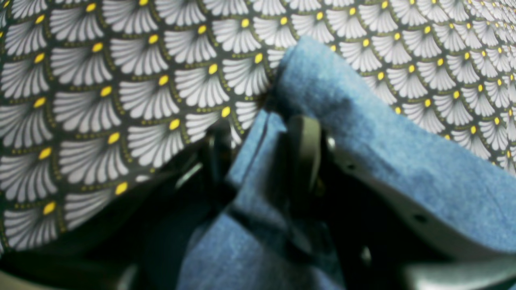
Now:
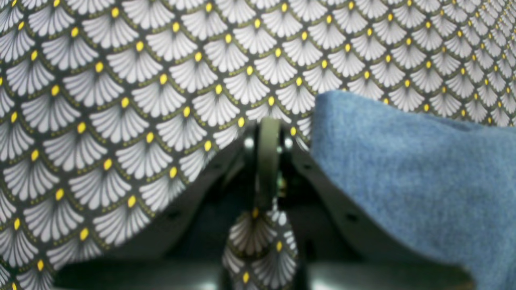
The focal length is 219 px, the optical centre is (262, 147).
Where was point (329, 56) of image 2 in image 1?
out of view
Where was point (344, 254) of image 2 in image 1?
on the gripper
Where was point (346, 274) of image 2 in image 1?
on the gripper
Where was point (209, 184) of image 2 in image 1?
on the gripper
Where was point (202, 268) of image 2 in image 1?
on the gripper
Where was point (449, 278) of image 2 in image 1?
on the gripper
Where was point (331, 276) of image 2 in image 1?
on the gripper
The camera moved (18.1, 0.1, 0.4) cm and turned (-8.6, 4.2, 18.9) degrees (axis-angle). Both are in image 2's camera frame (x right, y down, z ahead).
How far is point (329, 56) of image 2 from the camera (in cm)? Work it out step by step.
Same point in image 1: out of view, so can't triangulate
Depth ≈ 17.6 cm
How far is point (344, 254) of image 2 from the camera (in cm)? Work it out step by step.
Same point in image 1: it moves with the camera, so can't triangulate
Depth ≈ 5.7 cm
